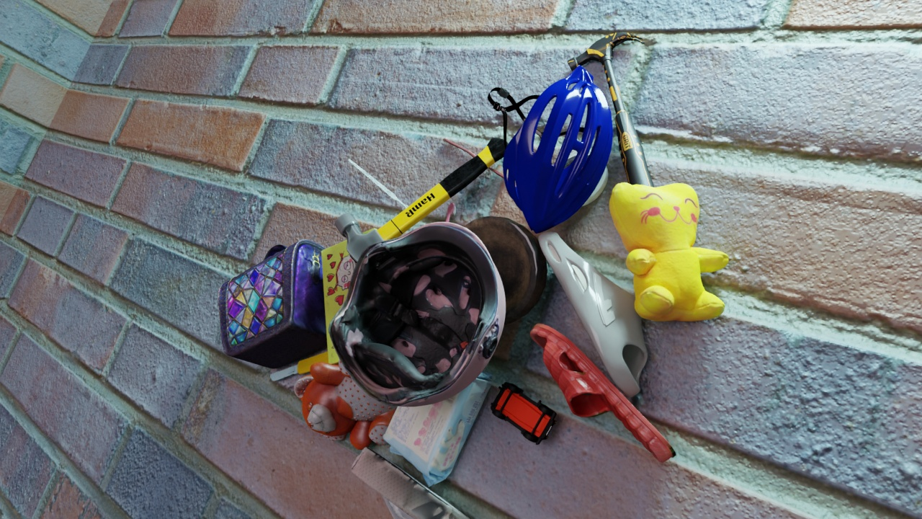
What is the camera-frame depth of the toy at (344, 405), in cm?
107.0
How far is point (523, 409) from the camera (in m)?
0.895
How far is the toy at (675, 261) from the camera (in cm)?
86.4
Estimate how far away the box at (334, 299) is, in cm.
113.5
